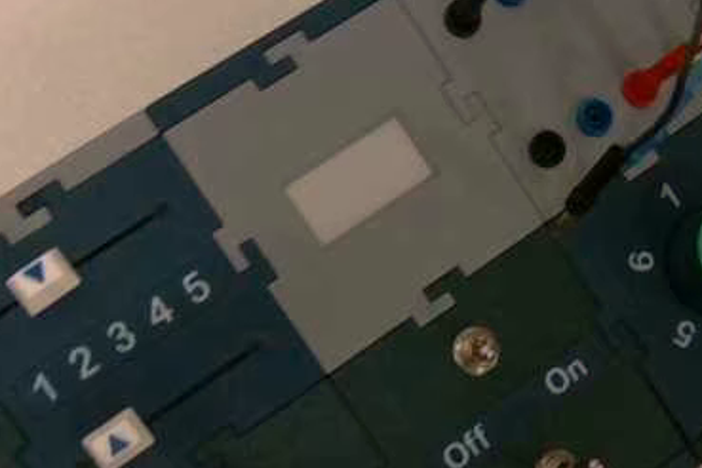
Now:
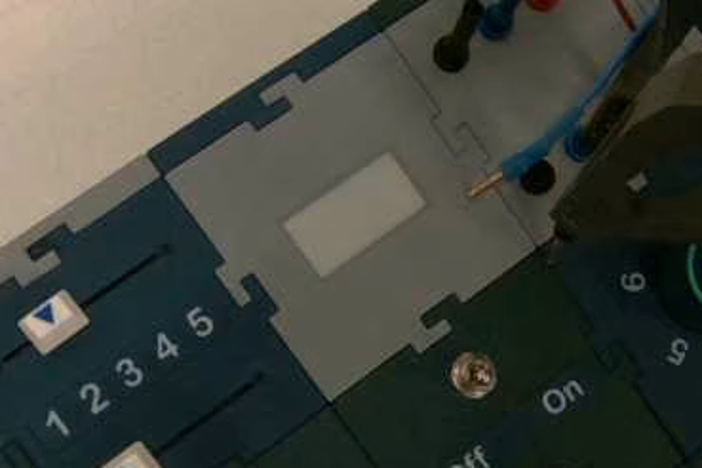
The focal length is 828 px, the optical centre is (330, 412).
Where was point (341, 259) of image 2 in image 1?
[344, 228]
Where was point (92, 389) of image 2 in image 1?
[82, 352]
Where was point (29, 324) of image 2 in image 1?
[17, 283]
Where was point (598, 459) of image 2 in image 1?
[599, 441]
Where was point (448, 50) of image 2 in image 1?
[459, 14]
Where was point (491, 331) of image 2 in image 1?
[495, 307]
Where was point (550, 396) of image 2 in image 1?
[554, 375]
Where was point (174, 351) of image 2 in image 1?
[168, 316]
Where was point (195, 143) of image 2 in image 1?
[196, 100]
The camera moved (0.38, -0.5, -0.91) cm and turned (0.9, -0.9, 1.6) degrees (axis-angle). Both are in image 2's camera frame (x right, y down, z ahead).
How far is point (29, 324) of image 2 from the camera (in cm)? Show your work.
In image 1: (17, 283)
Lens distortion: small
Without the rotation = (17, 283) rotated by (-0.9, 0.9, -1.6) degrees = (29, 306)
Parallax in y = 306 - 324 = -18 px
Pixels from centre = 306 - 412 = -106 px
Depth = (focal length * move down - pixels from centre * move ahead) / parallax = (828 * (-0.5) - (-106) * (-0.91)) / (-18) = (-414 - 96.46) / (-18) = -510.46 / (-18) = 28.4 cm
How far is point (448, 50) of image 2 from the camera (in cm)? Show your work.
In image 1: (459, 14)
Lens distortion: small
Without the rotation = (459, 14) rotated by (-0.9, 0.9, -1.6) degrees = (460, 25)
Parallax in y = 25 - 50 = -25 px
Pixels from centre = 25 - 412 = -387 px
Depth = (focal length * move down - pixels from centre * move ahead) / parallax = (828 * (-0.5) - (-387) * (-0.91)) / (-25) = (-414 - 352.17) / (-25) = -766.17 / (-25) = 30.6 cm
